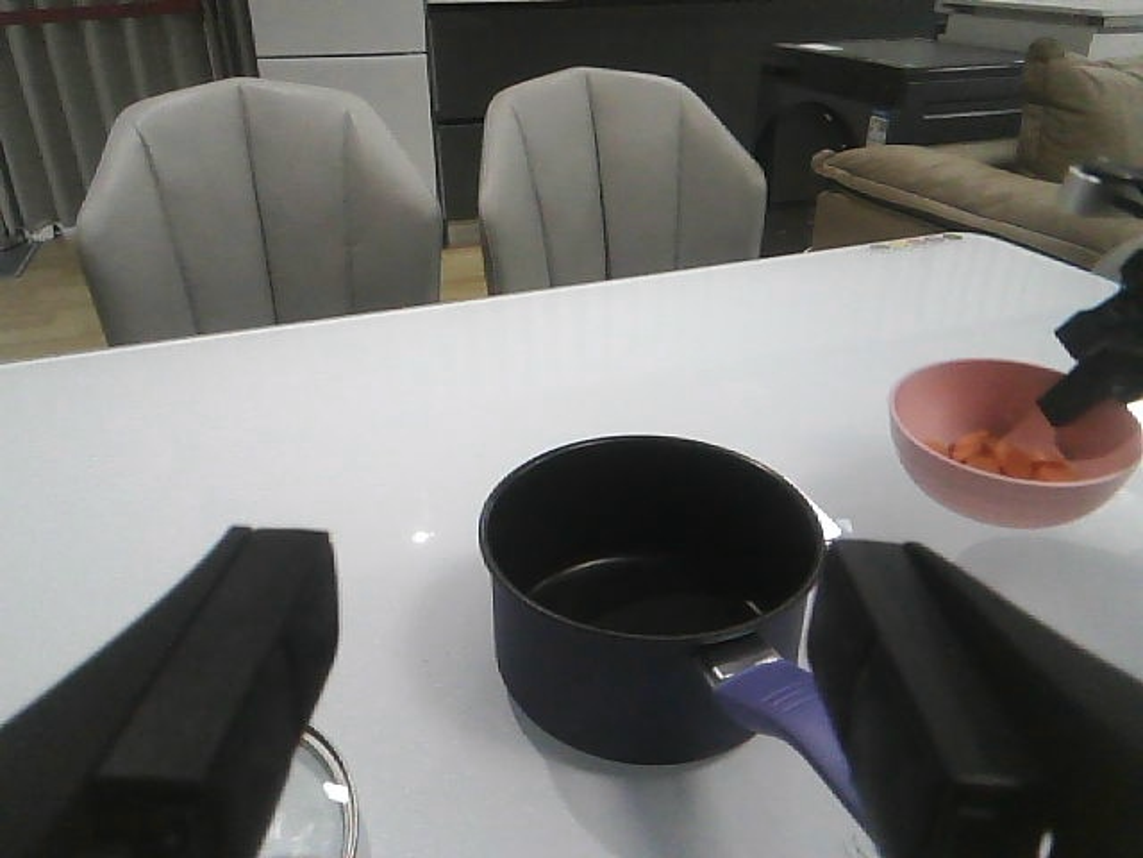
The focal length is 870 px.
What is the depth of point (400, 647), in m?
0.48
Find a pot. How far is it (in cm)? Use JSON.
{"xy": [652, 562], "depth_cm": 52.9}
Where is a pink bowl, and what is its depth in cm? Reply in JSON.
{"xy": [947, 401], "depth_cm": 55.7}
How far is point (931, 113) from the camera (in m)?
2.01
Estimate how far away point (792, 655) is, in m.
0.40
